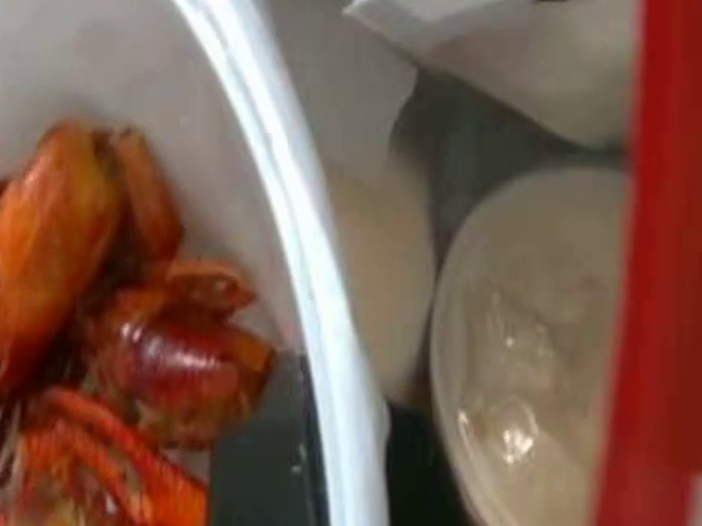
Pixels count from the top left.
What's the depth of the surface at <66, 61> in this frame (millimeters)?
Approx. 166 millimetres.
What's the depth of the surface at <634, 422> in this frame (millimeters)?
Approx. 183 millimetres.
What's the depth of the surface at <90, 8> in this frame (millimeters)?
Approx. 154 millimetres.
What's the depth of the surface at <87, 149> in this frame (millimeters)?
Approx. 166 millimetres.
